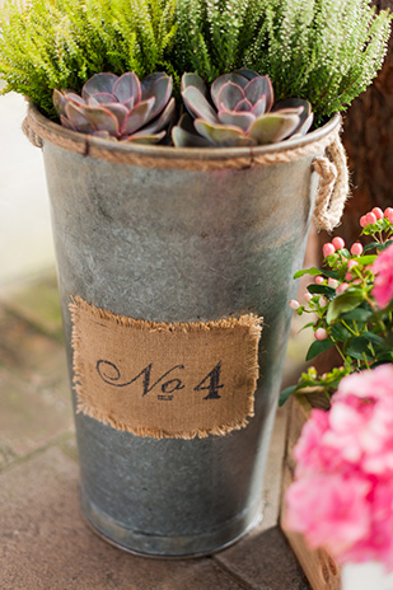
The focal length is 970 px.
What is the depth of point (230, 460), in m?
0.860
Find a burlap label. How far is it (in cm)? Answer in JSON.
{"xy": [164, 371], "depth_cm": 77.5}
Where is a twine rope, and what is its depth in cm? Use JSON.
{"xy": [251, 158], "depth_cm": 68.8}
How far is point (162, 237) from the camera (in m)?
0.720
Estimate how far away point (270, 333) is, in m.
0.805
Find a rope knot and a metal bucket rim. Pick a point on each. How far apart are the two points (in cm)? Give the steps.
Rope knot: pixel (331, 186), depth ≈ 75.2 cm
Metal bucket rim: pixel (169, 151), depth ≈ 67.9 cm
Difference in the image plane ≈ 12.4 cm
Depth difference = 75.2 - 67.9 = 7.3 cm
Distance = √(difference in the image plane² + depth difference²) = √(12.4² + 7.3²) = 14.4 cm
